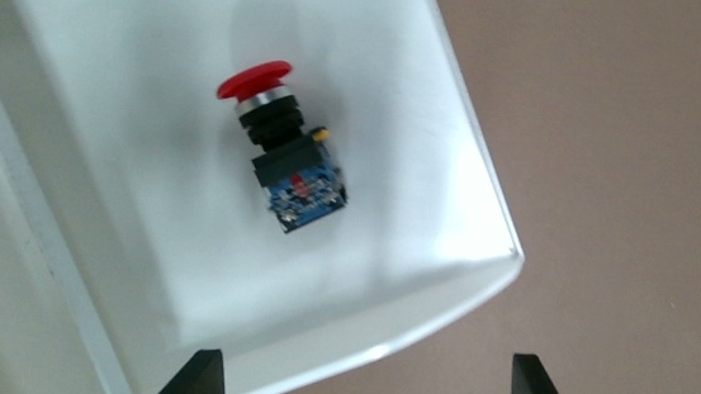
Question: Could you work out how far sideways the hand must move to line up with the red cap @ (263, 77) (centimetres)? Number only. Positive means right.
Answer: -6.1

Question: Up or down in the image to point at the red cap @ (263, 77)?
Answer: up

Question: How much reach is still needed along the approach axis to get level with the red cap @ (263, 77) (centimetres)? Number only.
Answer: 10.2

